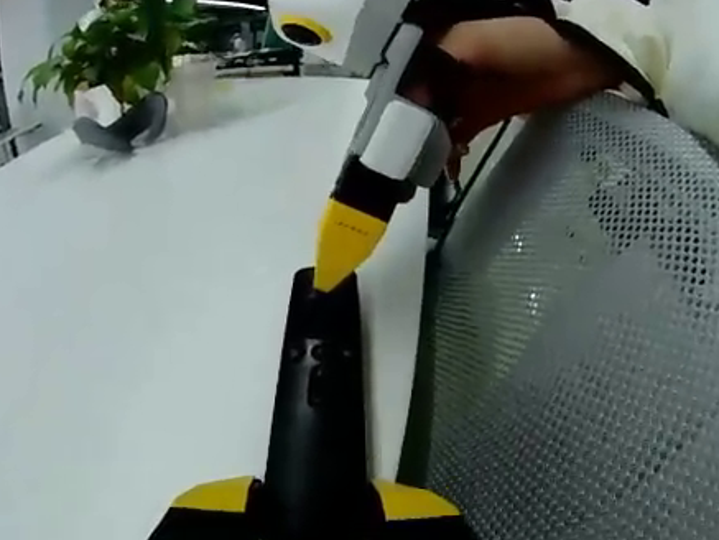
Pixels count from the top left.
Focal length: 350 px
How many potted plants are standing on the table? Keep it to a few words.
Just one plant.
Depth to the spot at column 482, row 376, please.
That's 14.5 centimetres.
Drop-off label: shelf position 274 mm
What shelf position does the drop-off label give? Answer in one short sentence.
The label gives a shelf position of 274 mm.
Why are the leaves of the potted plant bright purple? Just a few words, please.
They're green, not purple.
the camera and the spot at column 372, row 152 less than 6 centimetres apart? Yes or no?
no
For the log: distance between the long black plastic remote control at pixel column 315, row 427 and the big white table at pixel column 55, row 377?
roughly 15.7 centimetres
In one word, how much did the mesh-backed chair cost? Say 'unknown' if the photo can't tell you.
Unknown
